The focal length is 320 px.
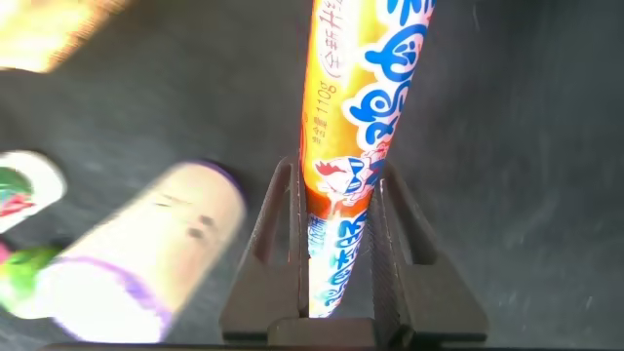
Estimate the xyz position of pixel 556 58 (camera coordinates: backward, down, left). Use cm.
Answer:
(-14.6, -5.6, -11.5)

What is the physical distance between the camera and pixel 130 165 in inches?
10.16

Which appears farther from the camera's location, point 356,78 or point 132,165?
point 132,165

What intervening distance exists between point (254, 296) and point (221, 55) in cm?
15.9

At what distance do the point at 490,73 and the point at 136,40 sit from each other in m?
0.210

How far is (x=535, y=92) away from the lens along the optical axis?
0.155 meters

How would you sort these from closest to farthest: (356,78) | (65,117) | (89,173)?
(356,78) → (65,117) → (89,173)

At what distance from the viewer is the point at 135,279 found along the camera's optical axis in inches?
5.79

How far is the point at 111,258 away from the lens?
0.487 ft

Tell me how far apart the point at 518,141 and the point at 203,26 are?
0.189 metres

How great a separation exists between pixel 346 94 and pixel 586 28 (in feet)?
0.432

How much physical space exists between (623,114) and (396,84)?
0.471 feet

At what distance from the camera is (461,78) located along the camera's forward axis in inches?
6.36

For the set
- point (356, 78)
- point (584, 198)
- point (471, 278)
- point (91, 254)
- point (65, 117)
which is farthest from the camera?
point (65, 117)

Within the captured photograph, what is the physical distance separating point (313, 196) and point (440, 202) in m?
0.119

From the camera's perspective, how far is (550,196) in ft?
0.581

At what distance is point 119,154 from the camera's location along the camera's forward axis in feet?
0.839

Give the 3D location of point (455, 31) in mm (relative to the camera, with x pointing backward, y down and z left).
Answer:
(-152, -71, -71)

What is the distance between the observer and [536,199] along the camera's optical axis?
180mm

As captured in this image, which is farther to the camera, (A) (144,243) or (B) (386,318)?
(A) (144,243)

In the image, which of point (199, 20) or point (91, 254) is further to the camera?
point (199, 20)

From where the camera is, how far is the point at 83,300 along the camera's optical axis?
153 millimetres

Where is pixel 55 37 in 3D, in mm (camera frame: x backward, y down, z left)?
(-192, -86, 156)
